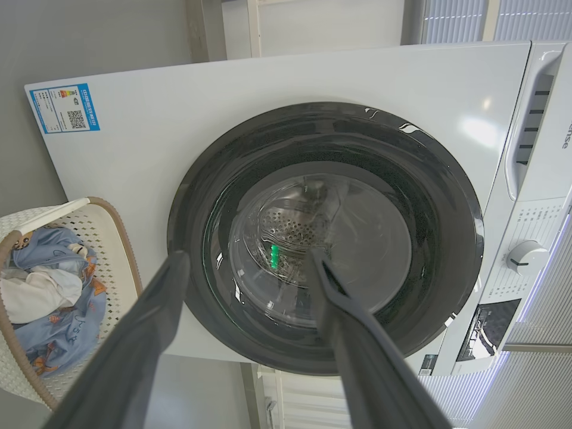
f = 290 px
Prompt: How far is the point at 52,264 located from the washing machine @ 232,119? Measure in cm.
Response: 33.4

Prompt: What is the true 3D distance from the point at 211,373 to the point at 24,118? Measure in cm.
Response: 120.0

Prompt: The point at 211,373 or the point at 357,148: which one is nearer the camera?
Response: point at 357,148

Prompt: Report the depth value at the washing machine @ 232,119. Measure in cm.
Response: 37.9

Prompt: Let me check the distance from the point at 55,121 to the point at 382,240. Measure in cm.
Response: 53.9

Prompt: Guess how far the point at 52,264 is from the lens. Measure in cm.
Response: 39.1

